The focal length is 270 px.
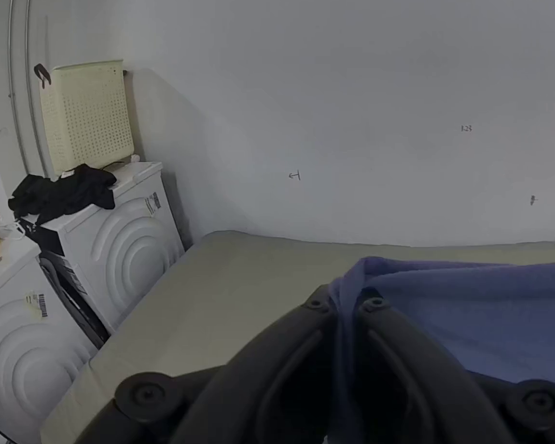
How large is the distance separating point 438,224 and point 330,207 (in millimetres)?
442

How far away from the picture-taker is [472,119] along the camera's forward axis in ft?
2.330

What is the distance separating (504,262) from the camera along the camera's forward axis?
76.2cm

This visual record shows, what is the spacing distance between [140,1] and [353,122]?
116.4 cm

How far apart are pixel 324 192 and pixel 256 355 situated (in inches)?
39.93

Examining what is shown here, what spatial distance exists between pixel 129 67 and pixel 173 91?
337mm

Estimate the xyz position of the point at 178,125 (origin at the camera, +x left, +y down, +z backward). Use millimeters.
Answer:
(464, -411, -1157)

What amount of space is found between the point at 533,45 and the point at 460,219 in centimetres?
73.1

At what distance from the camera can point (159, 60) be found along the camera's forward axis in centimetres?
103.1

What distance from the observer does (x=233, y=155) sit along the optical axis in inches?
44.28

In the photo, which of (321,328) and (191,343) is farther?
(191,343)

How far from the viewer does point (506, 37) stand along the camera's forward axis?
51.6 centimetres

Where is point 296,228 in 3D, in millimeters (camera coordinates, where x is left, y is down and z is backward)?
(-82, 29, -1195)

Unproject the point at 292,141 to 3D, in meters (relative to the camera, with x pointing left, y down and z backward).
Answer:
(-0.050, -0.301, -0.997)

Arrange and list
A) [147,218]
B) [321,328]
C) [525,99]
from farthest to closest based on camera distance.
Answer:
1. [147,218]
2. [525,99]
3. [321,328]

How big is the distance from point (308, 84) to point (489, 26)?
66.8cm

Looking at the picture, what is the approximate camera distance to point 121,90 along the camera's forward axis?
1071 mm

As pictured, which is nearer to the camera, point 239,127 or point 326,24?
point 326,24

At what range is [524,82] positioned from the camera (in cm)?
56.2

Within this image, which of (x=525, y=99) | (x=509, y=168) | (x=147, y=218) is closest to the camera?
(x=525, y=99)

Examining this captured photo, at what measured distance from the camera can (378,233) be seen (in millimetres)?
1064

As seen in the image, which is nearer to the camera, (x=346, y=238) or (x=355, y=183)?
(x=355, y=183)

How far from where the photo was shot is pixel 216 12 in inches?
33.01
